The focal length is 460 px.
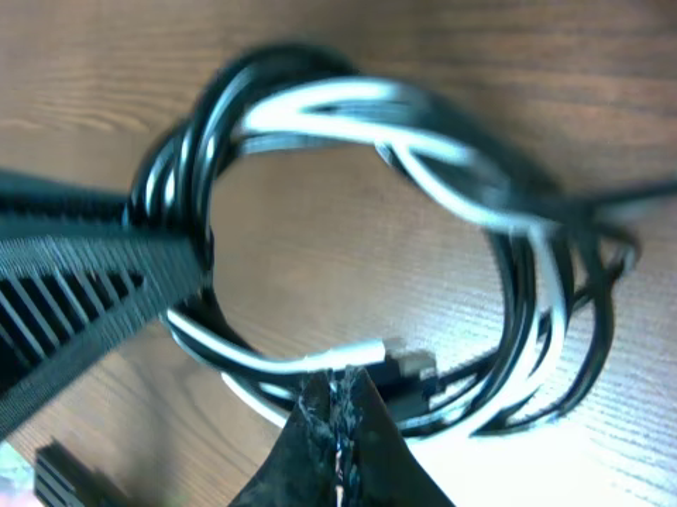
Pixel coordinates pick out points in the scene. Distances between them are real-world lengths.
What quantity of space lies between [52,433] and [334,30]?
1.893 ft

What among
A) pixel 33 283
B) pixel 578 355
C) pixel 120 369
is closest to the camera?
pixel 33 283

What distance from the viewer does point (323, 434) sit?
68 mm

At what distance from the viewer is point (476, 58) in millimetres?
248

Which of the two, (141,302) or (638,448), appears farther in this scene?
(638,448)

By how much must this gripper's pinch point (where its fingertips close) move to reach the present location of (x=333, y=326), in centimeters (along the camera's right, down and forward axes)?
(-0.1, 1.5, 21.5)

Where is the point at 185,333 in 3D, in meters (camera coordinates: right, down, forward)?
(-0.045, 0.024, 0.134)

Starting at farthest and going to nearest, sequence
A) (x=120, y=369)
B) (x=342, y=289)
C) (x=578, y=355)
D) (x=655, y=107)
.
(x=120, y=369), (x=342, y=289), (x=578, y=355), (x=655, y=107)

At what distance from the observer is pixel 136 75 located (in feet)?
1.402

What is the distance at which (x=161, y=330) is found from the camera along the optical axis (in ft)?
1.380

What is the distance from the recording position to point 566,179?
8.90 inches

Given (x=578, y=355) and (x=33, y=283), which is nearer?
(x=33, y=283)

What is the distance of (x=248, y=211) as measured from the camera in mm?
349

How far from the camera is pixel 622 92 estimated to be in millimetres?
212

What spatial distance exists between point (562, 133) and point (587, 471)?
0.546 feet

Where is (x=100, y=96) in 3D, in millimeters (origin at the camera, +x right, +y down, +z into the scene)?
(-247, -163, 465)

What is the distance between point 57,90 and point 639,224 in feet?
1.915

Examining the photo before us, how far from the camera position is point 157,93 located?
41.0cm

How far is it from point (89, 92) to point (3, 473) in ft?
2.603

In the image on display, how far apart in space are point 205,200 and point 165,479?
410mm

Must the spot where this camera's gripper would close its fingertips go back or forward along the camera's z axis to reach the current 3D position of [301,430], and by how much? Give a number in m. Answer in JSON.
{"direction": "back", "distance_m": 0.027}

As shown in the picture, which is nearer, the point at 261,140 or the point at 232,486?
the point at 261,140

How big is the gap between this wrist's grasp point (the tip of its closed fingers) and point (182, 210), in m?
0.060

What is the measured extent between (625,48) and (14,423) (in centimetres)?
27.3

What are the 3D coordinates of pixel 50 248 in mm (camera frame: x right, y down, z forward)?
(-67, -1, 103)

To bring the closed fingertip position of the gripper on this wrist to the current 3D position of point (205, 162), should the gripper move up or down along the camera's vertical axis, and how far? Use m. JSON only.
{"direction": "up", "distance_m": 0.056}

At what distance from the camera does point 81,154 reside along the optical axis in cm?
49.2
